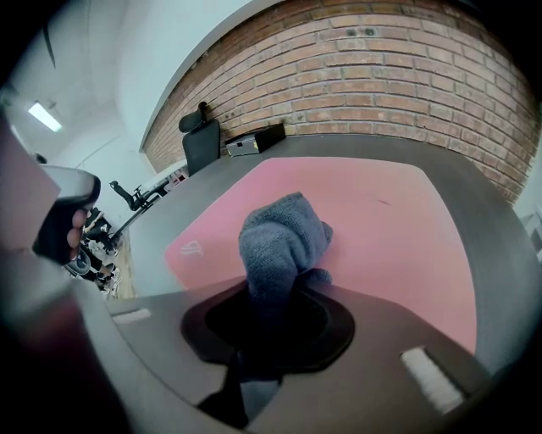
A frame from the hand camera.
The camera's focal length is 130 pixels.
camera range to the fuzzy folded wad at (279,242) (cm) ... 8.7
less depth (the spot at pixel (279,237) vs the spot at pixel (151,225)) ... spot at pixel (279,237)
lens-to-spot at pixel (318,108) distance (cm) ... 47.0
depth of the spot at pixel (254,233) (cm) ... 9.5
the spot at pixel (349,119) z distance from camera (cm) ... 43.3
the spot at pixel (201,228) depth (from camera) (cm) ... 22.5
